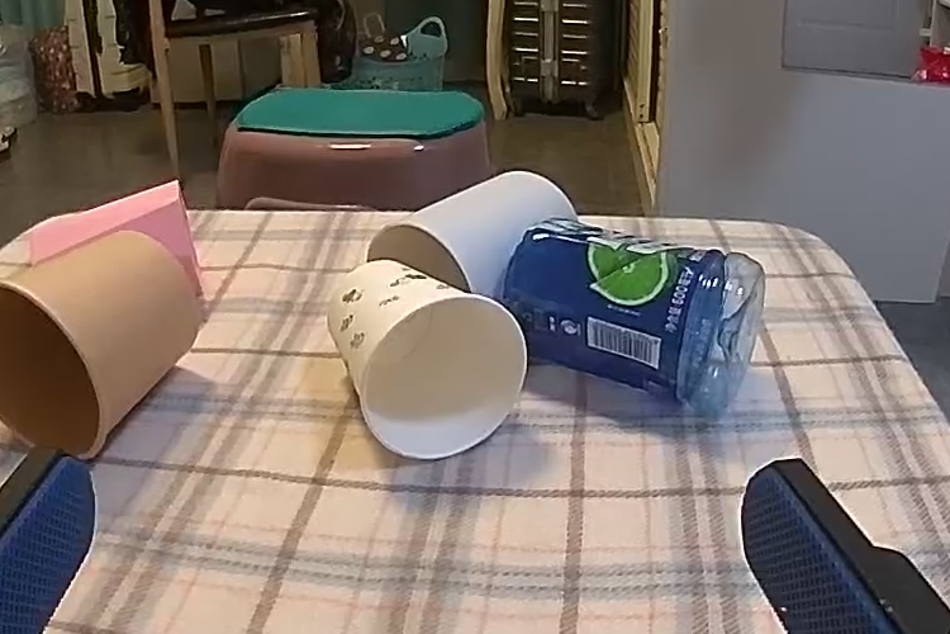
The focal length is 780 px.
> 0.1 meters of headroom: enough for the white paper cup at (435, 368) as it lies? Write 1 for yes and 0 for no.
1
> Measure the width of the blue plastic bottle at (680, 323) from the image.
That'd be about 0.063 meters.
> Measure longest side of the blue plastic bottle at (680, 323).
Around 0.116 meters, longest side.
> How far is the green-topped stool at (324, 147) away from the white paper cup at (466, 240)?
Around 0.532 meters, point to point.
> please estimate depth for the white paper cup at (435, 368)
About 0.306 meters from the camera.
